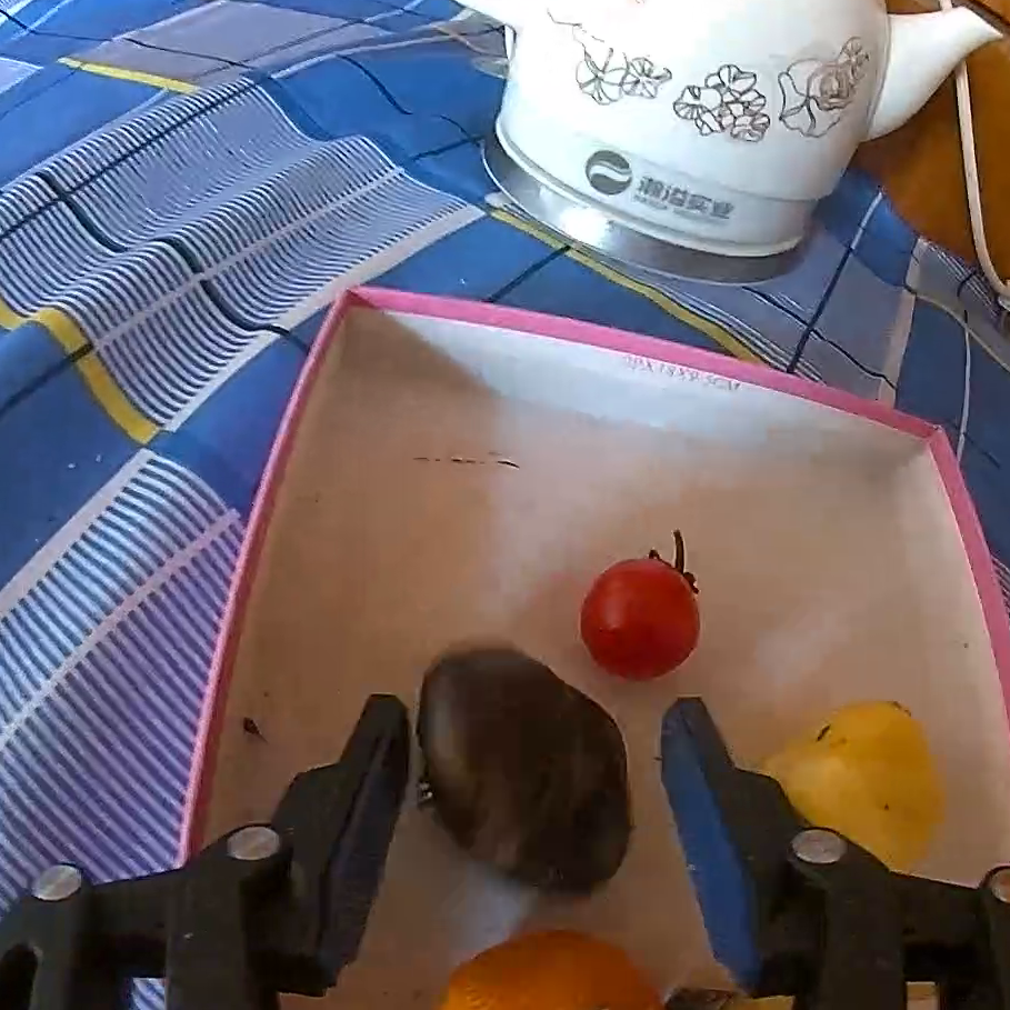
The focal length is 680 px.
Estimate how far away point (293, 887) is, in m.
0.07
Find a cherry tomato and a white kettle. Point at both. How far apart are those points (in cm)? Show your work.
Cherry tomato: at (639, 613), depth ≈ 13.8 cm
White kettle: at (707, 57), depth ≈ 17.6 cm
Offset in the image plane ≈ 17.4 cm
Depth offset = 17.6 - 13.8 = 3.8 cm
Distance = √(offset in the image plane² + depth offset²) = √(17.4² + 3.8²) = 17.8 cm
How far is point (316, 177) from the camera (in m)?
0.22
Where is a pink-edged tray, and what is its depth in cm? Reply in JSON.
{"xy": [467, 458], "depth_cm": 17.2}
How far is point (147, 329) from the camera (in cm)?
16.6
